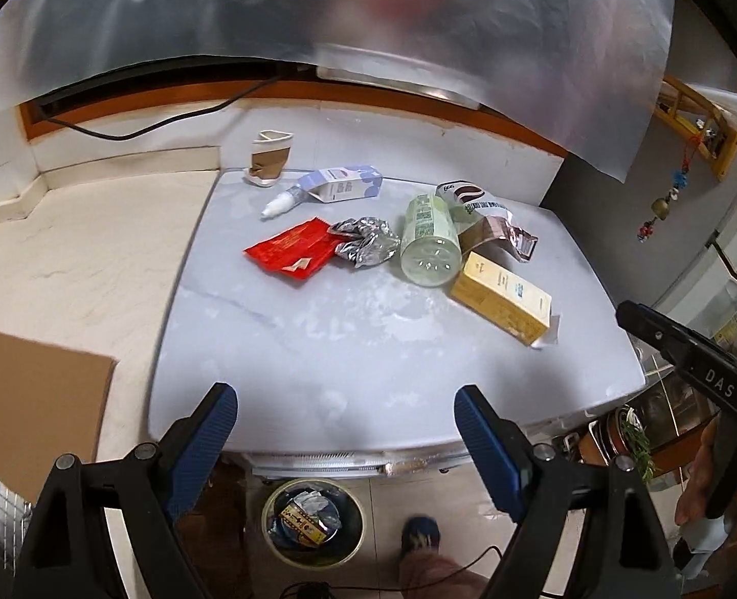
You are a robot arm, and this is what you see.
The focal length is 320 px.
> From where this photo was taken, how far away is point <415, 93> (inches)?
14.7 inches.
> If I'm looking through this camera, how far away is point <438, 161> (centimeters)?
46.7 centimeters.
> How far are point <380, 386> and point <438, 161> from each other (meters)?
0.368 meters.
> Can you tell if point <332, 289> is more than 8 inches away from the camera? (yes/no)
Yes.
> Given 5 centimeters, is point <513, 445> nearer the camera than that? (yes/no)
No.
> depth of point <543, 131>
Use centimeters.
39.0 centimeters.
